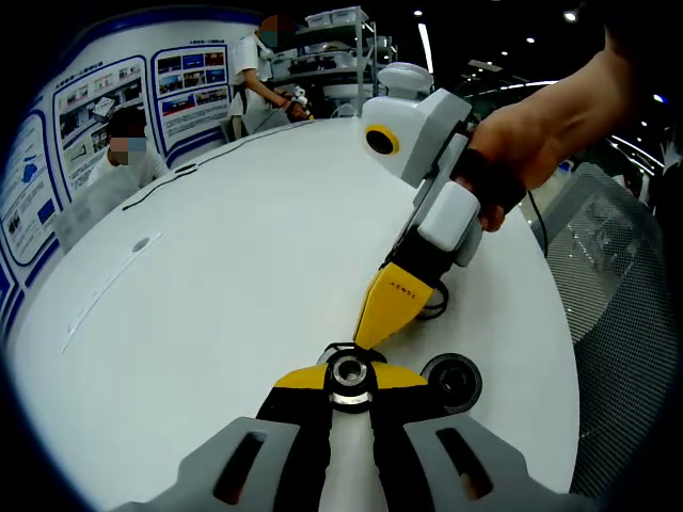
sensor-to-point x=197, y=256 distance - 236 millimetres.
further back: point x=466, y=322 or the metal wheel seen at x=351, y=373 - Point x=466, y=322.
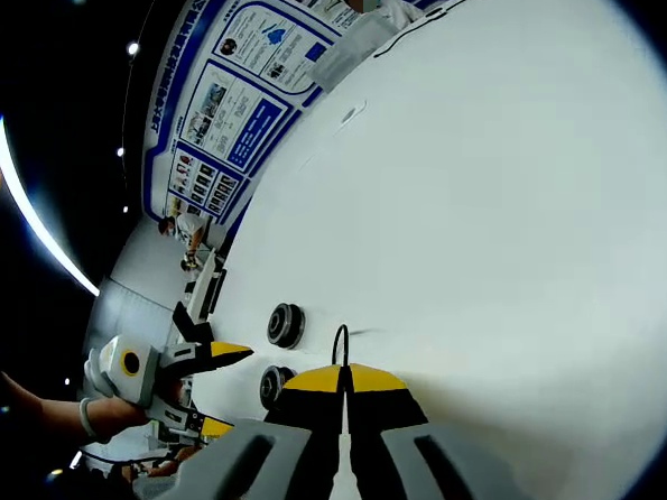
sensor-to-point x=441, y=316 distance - 112 millimetres.
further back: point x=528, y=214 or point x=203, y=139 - Point x=203, y=139.
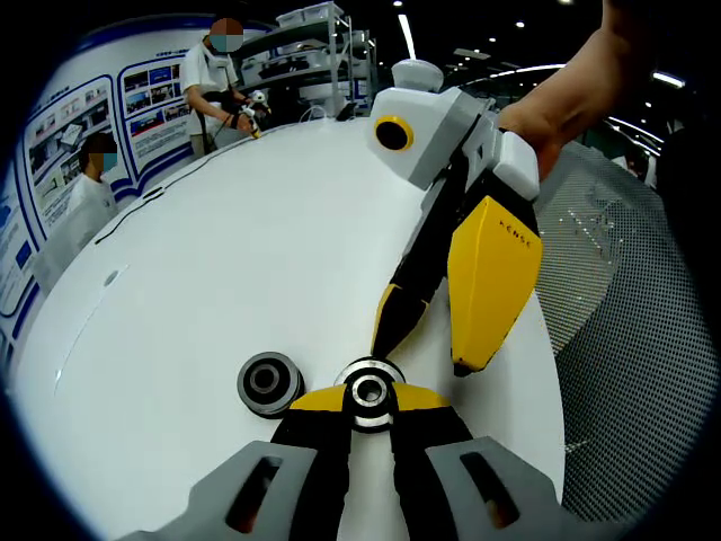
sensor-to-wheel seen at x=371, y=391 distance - 124 millimetres.
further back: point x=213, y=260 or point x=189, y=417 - Point x=213, y=260.
